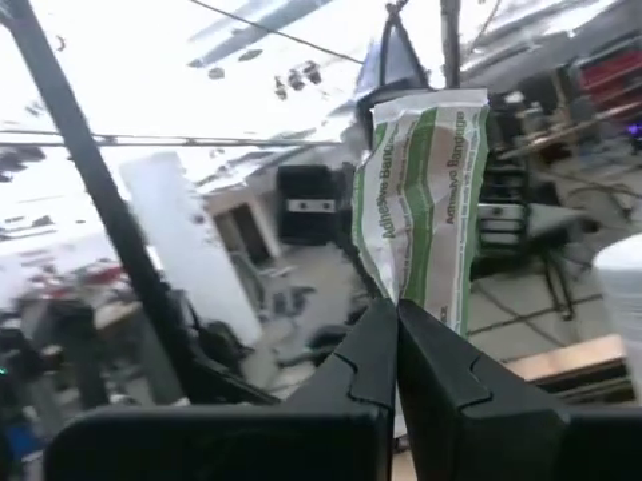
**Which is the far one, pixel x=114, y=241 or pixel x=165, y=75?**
pixel x=165, y=75

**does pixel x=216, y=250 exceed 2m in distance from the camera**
yes

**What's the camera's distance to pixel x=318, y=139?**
about 4.01m

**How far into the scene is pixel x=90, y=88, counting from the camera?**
about 3.39m

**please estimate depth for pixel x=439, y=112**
about 0.11m

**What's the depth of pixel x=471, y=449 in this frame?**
about 0.05m

